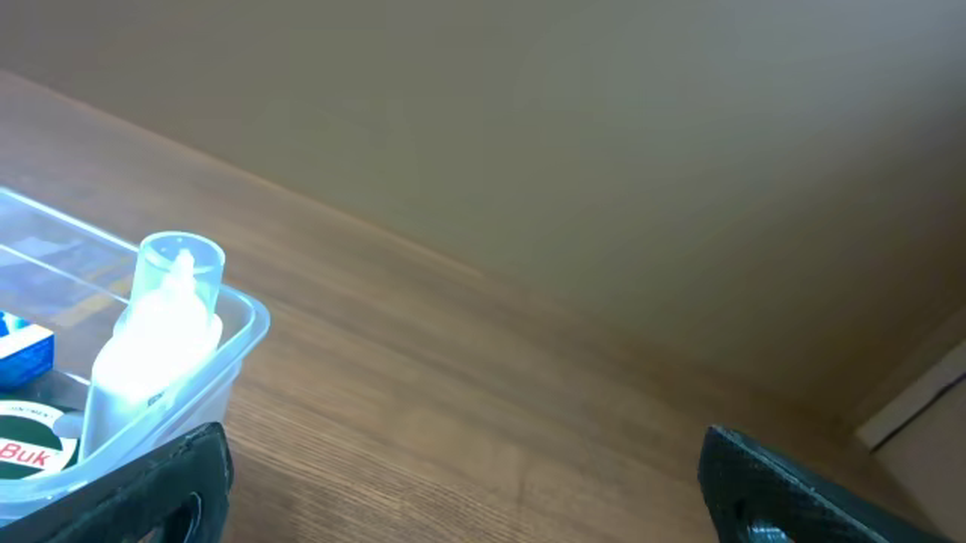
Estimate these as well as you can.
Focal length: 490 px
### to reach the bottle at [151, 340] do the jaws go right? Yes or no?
No

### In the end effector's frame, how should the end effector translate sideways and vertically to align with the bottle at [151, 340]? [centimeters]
12.8 cm left; 3.3 cm down

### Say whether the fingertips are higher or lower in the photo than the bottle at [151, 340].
Lower

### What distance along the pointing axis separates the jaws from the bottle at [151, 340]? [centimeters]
8.9 cm

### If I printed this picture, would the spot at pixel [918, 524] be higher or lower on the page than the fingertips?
Lower

